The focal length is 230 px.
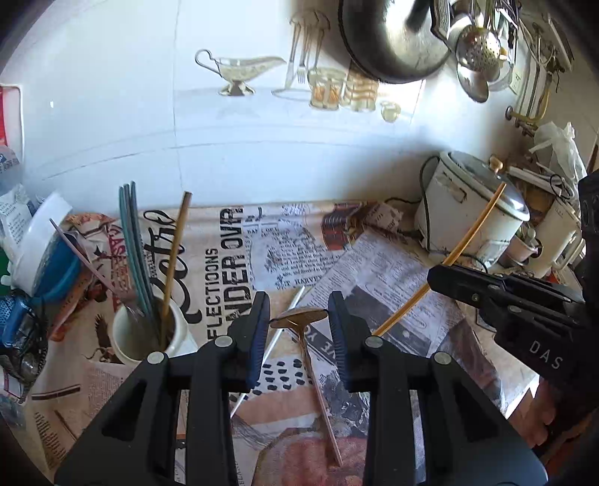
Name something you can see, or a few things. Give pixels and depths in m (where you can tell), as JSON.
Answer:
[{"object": "thin silver stick", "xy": [277, 333]}, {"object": "gold spoon", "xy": [300, 318]}, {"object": "white rice cooker", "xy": [472, 209], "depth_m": 0.334}, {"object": "pan", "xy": [389, 37]}, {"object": "brown chopstick", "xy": [174, 254], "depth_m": 0.197}, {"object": "white cup", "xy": [150, 337], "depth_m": 0.206}]

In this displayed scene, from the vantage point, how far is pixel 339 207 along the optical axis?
458 millimetres

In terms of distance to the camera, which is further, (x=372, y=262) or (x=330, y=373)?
(x=372, y=262)

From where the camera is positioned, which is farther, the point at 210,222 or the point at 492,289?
the point at 210,222

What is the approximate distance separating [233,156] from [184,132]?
9.3 cm

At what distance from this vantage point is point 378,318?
0.34 meters

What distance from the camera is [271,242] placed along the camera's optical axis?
0.43m

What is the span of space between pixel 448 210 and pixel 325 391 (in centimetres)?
38.6

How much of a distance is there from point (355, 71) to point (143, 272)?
1.369 ft

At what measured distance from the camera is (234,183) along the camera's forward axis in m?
0.39

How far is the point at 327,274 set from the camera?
1.276ft

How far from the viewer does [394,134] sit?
0.40 m

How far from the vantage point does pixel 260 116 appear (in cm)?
31.9

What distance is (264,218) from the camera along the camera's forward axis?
0.44 m

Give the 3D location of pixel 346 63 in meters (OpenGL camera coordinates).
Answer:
(0.075, 0.286, -0.283)

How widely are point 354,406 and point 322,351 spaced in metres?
0.09

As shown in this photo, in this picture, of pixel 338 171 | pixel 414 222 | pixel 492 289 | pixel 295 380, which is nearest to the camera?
pixel 492 289

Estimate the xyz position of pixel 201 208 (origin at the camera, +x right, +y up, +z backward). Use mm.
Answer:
(-171, 56, -372)
